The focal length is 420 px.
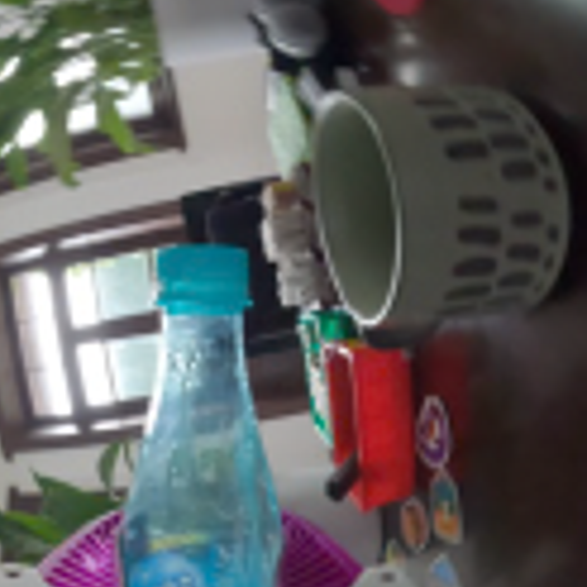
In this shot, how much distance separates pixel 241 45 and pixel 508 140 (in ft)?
1.592

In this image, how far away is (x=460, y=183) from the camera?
12.3cm

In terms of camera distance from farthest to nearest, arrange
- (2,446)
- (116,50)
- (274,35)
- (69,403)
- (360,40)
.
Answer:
1. (69,403)
2. (2,446)
3. (116,50)
4. (274,35)
5. (360,40)

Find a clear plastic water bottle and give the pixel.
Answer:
(193, 479)

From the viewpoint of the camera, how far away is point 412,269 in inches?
5.04

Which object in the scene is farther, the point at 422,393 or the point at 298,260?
the point at 298,260

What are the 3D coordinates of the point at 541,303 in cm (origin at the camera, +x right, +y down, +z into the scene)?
(12.2, 0.0, 17.4)

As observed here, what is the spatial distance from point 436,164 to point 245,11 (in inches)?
18.48

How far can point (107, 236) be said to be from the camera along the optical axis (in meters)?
3.217

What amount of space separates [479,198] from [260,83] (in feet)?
10.936

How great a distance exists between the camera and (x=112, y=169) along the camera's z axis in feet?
10.008

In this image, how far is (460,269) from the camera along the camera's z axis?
0.133 meters

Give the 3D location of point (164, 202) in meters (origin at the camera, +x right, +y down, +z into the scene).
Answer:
(-1.001, -0.747, 3.184)

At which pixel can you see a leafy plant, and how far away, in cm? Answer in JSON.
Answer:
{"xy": [45, 50], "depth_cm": 44.5}

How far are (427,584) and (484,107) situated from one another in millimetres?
377

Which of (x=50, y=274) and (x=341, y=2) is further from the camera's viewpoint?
(x=50, y=274)

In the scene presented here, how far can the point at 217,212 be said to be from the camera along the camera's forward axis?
86.2cm

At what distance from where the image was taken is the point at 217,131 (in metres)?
3.100

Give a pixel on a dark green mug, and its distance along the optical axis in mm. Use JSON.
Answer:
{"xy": [427, 202], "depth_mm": 121}

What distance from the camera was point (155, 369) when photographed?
3516mm
